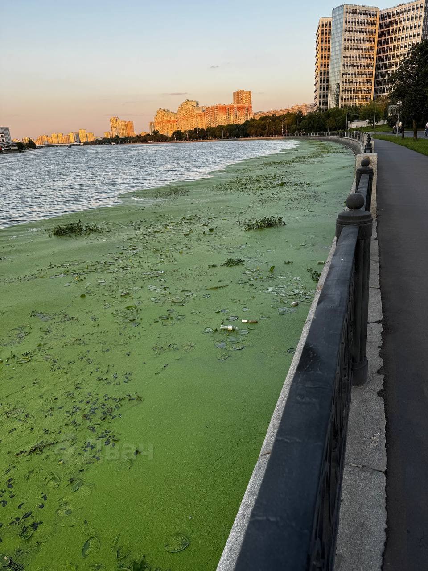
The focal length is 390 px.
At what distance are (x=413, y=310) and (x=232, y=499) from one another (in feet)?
10.8

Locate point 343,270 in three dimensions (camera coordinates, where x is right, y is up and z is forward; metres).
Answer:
(0.78, 0.09, 2.34)

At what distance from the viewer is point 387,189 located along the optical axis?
13.7 m

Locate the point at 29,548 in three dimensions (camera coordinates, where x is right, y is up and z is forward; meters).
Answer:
(-1.43, -2.04, 3.01)

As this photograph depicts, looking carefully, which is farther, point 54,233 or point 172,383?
point 54,233

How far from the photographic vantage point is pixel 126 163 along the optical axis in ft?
199

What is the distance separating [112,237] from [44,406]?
8.67 m

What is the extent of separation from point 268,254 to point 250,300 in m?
2.84

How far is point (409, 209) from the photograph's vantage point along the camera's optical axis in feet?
34.6

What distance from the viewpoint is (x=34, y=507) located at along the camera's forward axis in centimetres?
335

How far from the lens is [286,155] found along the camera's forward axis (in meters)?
49.3

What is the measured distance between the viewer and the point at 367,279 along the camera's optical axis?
3.10m

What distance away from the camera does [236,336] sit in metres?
5.88

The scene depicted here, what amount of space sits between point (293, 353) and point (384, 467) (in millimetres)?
2675

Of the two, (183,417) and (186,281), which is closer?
(183,417)

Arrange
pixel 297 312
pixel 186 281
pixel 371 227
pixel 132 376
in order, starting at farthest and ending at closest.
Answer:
1. pixel 186 281
2. pixel 297 312
3. pixel 132 376
4. pixel 371 227

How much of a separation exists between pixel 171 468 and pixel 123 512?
1.85 ft

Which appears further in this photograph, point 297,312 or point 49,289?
point 49,289

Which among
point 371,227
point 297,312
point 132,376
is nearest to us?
point 371,227

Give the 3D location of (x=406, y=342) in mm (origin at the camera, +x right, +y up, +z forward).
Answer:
(2096, -624, 4242)

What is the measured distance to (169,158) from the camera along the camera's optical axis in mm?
72125

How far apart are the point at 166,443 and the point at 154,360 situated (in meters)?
1.60

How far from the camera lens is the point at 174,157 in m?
75.3
